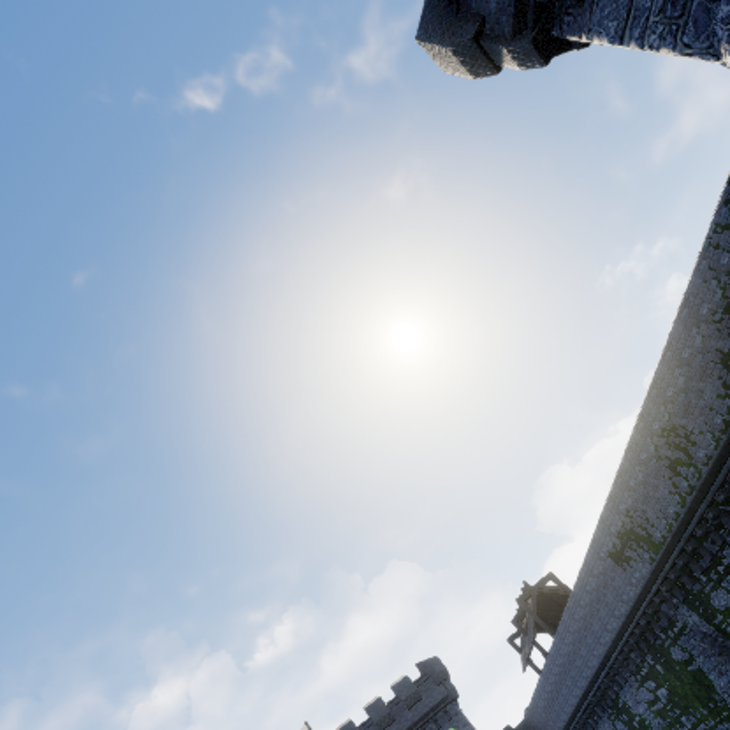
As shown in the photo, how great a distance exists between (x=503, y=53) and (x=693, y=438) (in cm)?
1211

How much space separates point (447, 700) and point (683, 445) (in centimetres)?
3061

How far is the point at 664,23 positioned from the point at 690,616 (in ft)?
66.8

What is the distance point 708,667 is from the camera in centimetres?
2075

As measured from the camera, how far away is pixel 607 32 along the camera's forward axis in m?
11.8

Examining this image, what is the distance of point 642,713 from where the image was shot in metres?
27.2

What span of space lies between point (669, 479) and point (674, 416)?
260 centimetres

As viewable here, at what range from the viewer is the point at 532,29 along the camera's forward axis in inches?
497

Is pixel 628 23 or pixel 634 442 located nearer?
pixel 628 23

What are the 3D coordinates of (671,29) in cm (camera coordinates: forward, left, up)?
(1087, -540, 587)

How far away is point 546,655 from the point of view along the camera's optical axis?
34.2 m

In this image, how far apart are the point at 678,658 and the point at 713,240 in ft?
59.9

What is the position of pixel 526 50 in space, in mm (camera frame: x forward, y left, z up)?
(12958, -3433, 6652)

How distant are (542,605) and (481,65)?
32601 millimetres

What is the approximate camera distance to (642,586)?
22.1 m

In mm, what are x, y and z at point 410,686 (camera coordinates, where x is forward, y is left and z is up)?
(39212, -3282, -23659)

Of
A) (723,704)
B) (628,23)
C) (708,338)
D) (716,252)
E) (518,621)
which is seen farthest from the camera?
(518,621)

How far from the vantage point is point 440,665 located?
4072cm

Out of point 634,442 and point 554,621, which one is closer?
point 634,442

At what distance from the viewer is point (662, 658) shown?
78.9ft

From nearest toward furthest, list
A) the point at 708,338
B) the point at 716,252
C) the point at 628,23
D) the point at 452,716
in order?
the point at 628,23 < the point at 716,252 < the point at 708,338 < the point at 452,716

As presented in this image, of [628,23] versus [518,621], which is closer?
[628,23]

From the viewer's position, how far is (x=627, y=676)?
1061 inches
